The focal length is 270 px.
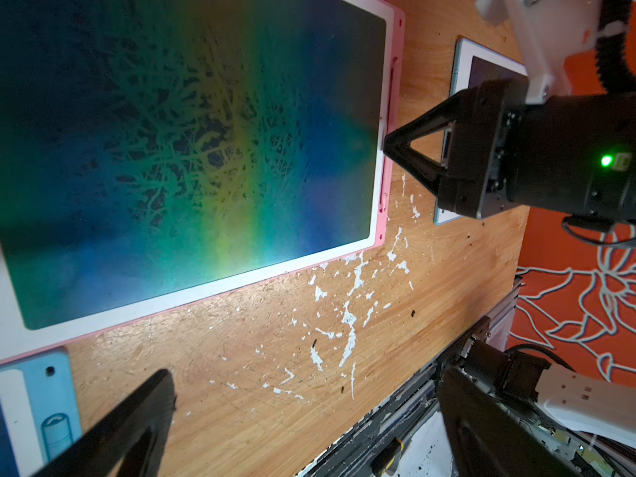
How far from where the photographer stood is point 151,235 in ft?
0.455

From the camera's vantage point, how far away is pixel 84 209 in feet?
0.389

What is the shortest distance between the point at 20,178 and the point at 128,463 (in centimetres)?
11.1

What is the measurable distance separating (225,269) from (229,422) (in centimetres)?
12.1

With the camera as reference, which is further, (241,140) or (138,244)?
(241,140)

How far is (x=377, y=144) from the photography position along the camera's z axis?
0.235 metres

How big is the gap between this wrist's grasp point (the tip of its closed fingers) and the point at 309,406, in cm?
20.0

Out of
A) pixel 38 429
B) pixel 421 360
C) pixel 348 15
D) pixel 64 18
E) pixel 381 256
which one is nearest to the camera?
pixel 64 18

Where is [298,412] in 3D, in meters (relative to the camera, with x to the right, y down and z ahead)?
(-0.019, 0.155, 0.258)

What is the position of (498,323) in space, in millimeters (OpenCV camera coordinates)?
(424, 186, 653)

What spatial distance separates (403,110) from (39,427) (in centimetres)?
31.8

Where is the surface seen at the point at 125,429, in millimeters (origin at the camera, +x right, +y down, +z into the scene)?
(-52, 49, 71)

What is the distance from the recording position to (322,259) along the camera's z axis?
22.7 cm

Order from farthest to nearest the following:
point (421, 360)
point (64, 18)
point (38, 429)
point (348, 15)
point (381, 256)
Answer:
point (421, 360) → point (381, 256) → point (348, 15) → point (38, 429) → point (64, 18)

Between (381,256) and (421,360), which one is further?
(421,360)

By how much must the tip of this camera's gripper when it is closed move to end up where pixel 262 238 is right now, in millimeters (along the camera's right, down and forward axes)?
(-34, -49, 87)

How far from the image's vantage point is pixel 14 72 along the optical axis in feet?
0.313

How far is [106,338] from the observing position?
13.9 cm

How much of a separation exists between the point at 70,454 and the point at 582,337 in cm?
89.0

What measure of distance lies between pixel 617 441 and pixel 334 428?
1.070 feet

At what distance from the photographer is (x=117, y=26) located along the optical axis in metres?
0.111

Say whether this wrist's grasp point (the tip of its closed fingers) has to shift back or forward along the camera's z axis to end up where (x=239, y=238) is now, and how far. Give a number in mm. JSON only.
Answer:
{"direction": "forward", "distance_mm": 76}

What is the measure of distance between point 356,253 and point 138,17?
21.2 cm

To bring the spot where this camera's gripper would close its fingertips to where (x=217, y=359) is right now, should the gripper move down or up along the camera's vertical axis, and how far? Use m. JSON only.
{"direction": "down", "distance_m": 0.031}

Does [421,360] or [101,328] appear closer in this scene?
[101,328]

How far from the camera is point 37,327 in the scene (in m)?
0.118

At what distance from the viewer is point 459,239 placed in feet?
1.304
